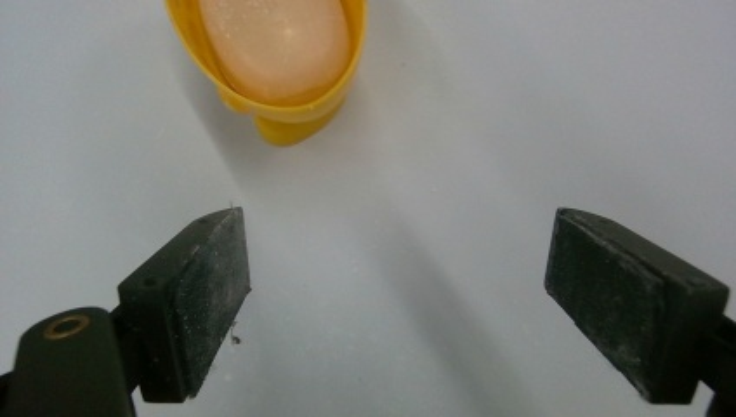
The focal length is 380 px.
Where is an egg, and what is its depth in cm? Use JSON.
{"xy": [280, 39], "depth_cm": 14.5}
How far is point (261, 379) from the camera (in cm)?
15.0
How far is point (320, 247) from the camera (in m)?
0.166
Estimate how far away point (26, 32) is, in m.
0.217
